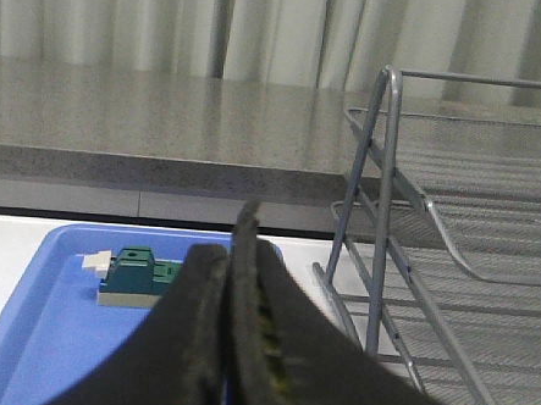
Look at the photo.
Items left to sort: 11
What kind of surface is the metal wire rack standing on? The rack is standing on a flat, white surface.
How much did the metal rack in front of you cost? I can't tell the rack's price from this photo.
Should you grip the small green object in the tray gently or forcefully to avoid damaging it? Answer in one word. Gently
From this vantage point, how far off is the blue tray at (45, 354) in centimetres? About 51.6 cm from the camera.
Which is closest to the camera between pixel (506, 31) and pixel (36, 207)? Going with pixel (36, 207).
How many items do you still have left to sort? I have 11 items left to sort.
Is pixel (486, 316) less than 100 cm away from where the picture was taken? Yes.
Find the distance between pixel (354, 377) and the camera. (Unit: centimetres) Somewhere near 7.5 cm.
